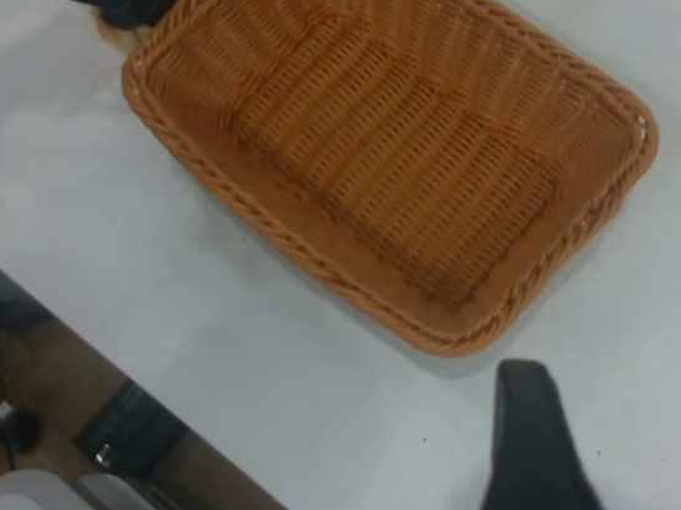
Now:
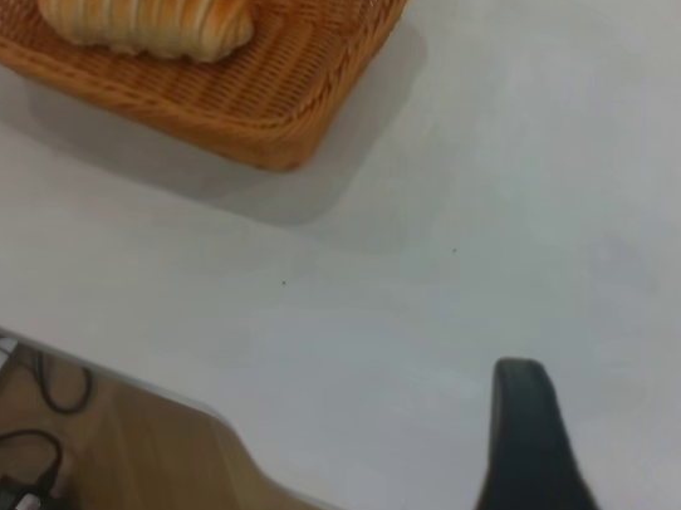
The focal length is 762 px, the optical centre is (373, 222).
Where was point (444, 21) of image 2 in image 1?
[659, 164]
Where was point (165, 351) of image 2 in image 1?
[308, 478]
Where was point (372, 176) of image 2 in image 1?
[537, 340]
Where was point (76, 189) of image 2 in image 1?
[257, 283]
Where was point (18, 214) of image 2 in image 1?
[204, 298]
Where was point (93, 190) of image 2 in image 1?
[272, 289]
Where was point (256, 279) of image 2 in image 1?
[402, 427]
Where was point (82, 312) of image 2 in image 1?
[244, 417]
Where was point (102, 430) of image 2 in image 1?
hidden
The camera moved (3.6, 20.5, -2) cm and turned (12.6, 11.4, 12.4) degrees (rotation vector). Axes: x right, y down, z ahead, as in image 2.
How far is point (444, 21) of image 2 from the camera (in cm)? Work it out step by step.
Same point in image 1: (659, 164)
Lens distortion: small
Corrected for the turn = (659, 164) rotated by (-12.6, -11.4, -12.4) degrees = (496, 289)
Parallax in y = 289 − 21 = 268 px
Pixels from centre = 289 − 222 = 67 px
Depth = (focal length × move down − pixels from centre × move ahead) / parallax = (762 × 20.5 − 67 × (-2)) / 268 = (15621 − (-134)) / 268 = 15755 / 268 = 58.8 cm
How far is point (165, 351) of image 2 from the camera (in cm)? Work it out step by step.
Same point in image 1: (308, 478)
Lens distortion: small
Corrected for the turn = (308, 478) rotated by (-12.6, -11.4, -12.4) degrees = (221, 722)
Parallax in y = 722 − 351 = 371 px
Pixels from centre = 722 − 222 = 500 px
Depth = (focal length × move down − pixels from centre × move ahead) / parallax = (762 × 20.5 − 500 × (-2)) / 371 = (15621 − (-1000)) / 371 = 16621 / 371 = 44.8 cm
